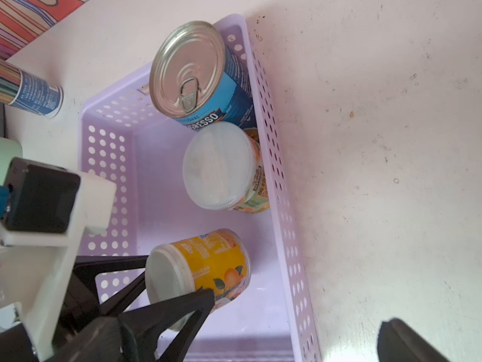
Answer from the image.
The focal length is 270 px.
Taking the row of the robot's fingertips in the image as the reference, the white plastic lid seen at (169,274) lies above it.
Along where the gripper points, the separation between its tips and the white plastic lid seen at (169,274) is 102 millimetres.
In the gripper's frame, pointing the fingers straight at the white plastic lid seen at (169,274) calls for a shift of 70 millimetres to the left and 73 millimetres down.
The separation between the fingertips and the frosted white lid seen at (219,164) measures 166 millimetres.
